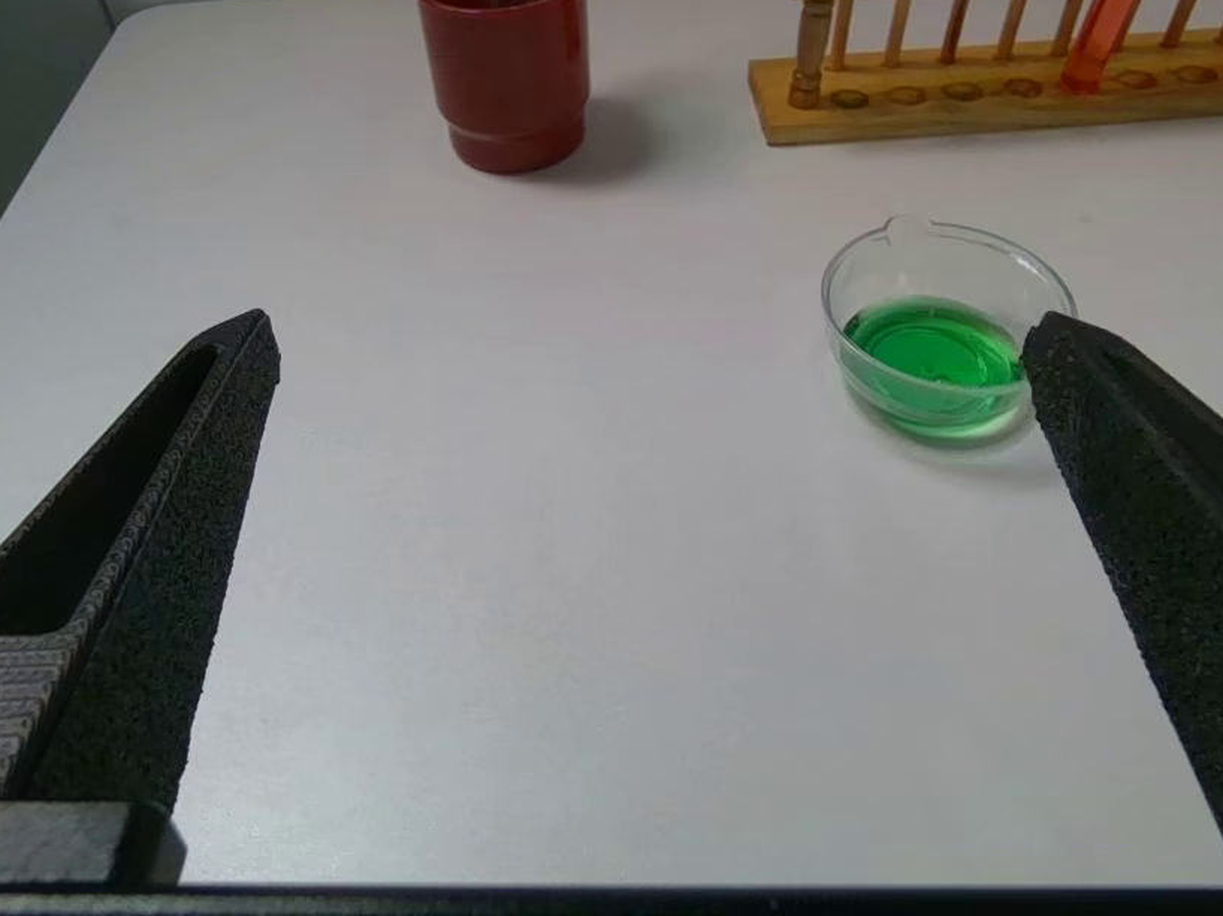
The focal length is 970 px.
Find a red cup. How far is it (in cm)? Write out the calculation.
Pixel: (504, 51)
Edges: (429, 56), (586, 54)
Apparent size = sqrt((586 - 429)^2 + (56 - 54)^2) = 157 px
True size: about 7.3 cm
Distance = focal length * true size / apparent size = 970 * 7.3 / 157 = 45.1 cm
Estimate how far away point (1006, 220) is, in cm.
43.7
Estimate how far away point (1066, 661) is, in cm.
29.4
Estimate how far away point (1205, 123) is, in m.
0.478
